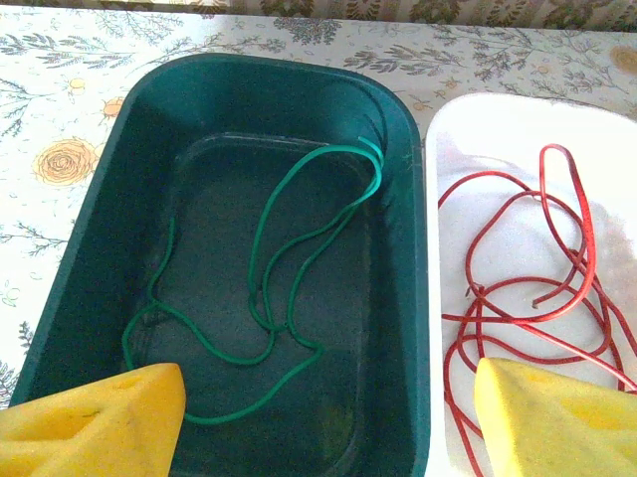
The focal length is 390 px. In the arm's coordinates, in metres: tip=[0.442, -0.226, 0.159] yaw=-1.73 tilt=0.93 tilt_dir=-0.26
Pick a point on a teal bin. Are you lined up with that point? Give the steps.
Teal bin: at (211, 128)
Spot straight below the gripper: (296, 410)
Offset right in the picture ≈ -0.063 m
Offset up in the picture ≈ 0.176 m
Picture right, in the arm's axes = (cos(yaw), sin(yaw)) = (cos(-1.73), sin(-1.73)) = (-0.159, -0.987)
Picture up, in the arm's axes = (-sin(yaw), cos(yaw)) = (0.987, -0.159)
Move = offset right × picture right + offset up × picture up = -0.063 × (-0.159, -0.987) + 0.176 × (0.987, -0.159) = (0.184, 0.034) m
Target = tip + move = (0.442, -0.226) + (0.184, 0.034) = (0.626, -0.192) m
Distance to move = √(0.184² + 0.034²) = 0.187 m
Lined up (within 0.02 m)? 0.187 ≥ 0.02, so no
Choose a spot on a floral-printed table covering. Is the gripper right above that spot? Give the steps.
Floral-printed table covering: at (72, 64)
Spot straight below the gripper: (296, 410)
Offset right in the picture ≈ -0.179 m
Offset up in the picture ≈ 0.246 m
Picture right, in the arm's axes = (cos(yaw), sin(yaw)) = (cos(-1.73), sin(-1.73)) = (-0.159, -0.987)
Picture up, in the arm's axes = (-sin(yaw), cos(yaw)) = (0.987, -0.159)
Move = offset right × picture right + offset up × picture up = -0.179 × (-0.159, -0.987) + 0.246 × (0.987, -0.159) = (0.271, 0.138) m
Target = tip + move = (0.442, -0.226) + (0.271, 0.138) = (0.713, -0.088) m
Distance to move = √(0.271² + 0.138²) = 0.304 m
Lined up (within 0.02 m)? 0.304 ≥ 0.02, so no
